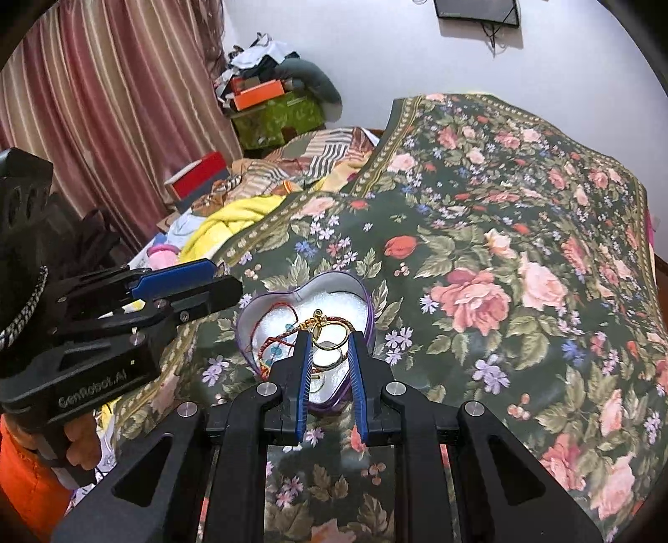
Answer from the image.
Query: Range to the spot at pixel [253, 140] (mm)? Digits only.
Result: 1430
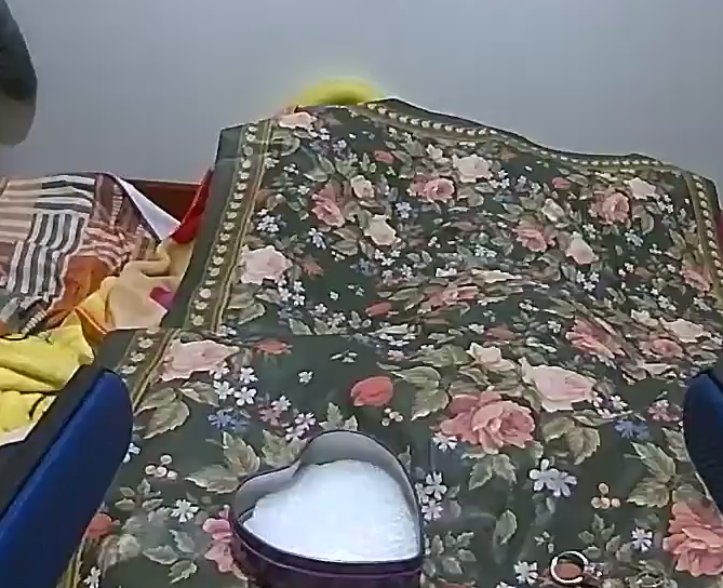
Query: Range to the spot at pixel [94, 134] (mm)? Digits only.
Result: 1651
